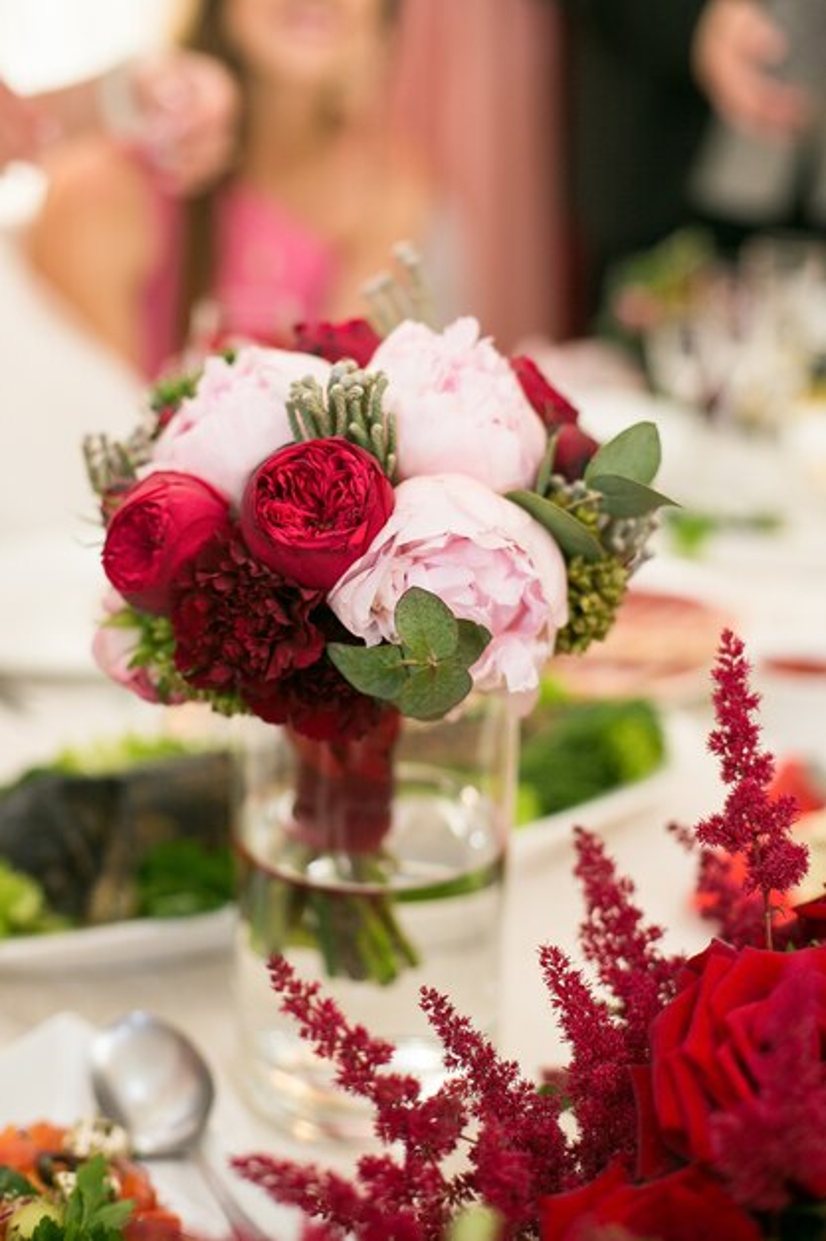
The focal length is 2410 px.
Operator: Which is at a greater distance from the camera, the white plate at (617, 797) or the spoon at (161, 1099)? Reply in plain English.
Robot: I'd go with the white plate.
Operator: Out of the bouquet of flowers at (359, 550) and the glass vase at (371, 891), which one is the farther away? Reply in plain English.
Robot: the glass vase
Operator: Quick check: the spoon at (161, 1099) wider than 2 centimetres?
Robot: Yes
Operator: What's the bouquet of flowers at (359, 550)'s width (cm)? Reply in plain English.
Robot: About 22.7 centimetres.
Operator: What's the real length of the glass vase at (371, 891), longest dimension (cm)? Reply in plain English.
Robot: Around 18.1 centimetres long.
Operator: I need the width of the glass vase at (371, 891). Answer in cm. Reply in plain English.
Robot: That'd be about 11.5 centimetres.
